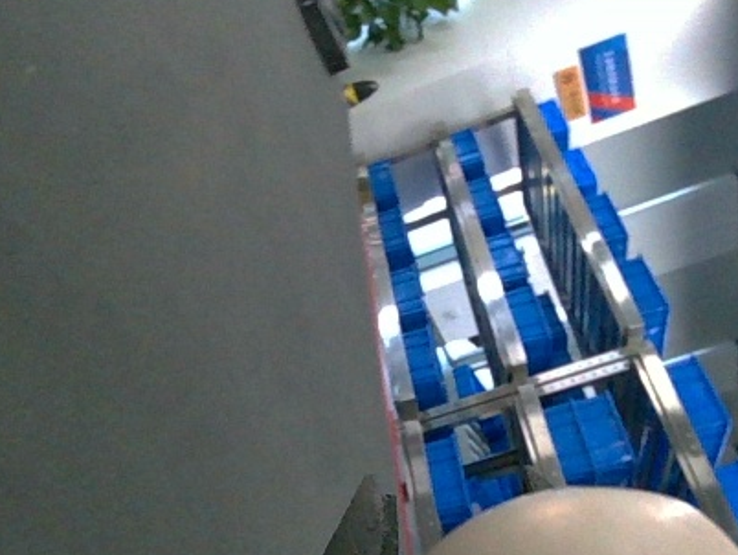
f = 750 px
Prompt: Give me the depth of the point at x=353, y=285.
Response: The distance from the camera to the point at x=353, y=285 is 38.5 in.

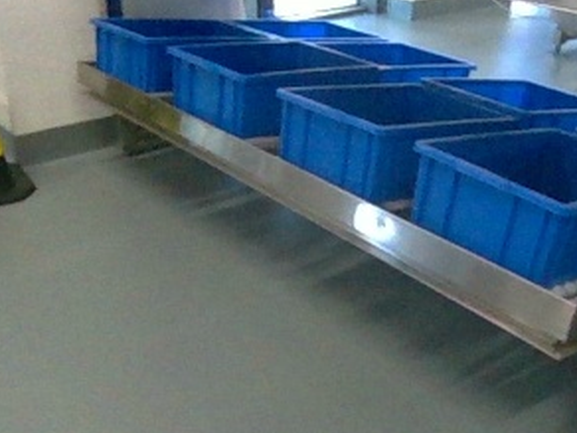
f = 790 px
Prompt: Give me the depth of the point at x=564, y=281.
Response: The distance from the camera to the point at x=564, y=281 is 55.7 in.

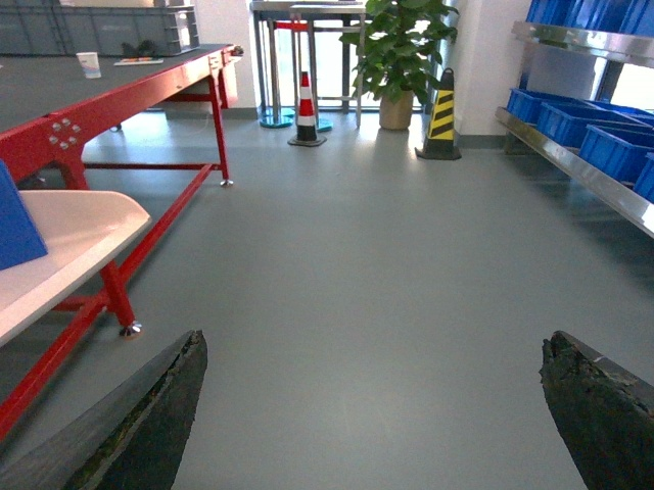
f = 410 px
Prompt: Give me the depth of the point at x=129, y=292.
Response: The distance from the camera to the point at x=129, y=292 is 68.6 in.

